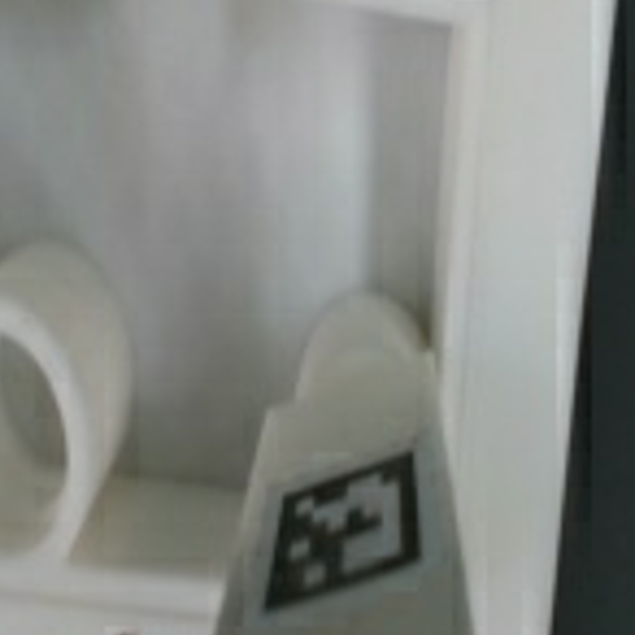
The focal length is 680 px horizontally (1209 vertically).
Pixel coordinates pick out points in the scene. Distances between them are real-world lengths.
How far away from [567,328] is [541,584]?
0.100 ft

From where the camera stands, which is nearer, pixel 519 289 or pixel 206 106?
pixel 519 289

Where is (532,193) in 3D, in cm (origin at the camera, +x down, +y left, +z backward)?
(-1.3, -4.0, -12.4)

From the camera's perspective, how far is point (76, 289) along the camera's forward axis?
0.151 meters

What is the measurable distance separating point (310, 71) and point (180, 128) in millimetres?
29

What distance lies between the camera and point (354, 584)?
0.086 metres

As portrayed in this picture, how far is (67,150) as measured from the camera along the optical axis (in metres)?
0.155

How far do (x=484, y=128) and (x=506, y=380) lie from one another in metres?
0.028

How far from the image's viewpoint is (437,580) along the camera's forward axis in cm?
8.2

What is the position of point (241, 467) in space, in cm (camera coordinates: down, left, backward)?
(2.0, 1.8, -16.4)

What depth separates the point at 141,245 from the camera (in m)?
0.158

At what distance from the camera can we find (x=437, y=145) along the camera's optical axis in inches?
5.90

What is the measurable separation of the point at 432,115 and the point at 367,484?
64mm

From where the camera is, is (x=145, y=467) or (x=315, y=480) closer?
(x=315, y=480)

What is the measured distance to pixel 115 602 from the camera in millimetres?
143

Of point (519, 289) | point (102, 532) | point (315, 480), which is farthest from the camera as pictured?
point (102, 532)

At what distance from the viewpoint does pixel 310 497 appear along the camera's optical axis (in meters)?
0.102

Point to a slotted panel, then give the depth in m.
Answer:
[158,123], 0.153 m

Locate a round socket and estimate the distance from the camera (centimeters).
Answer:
(28, 406), 16.2 centimeters
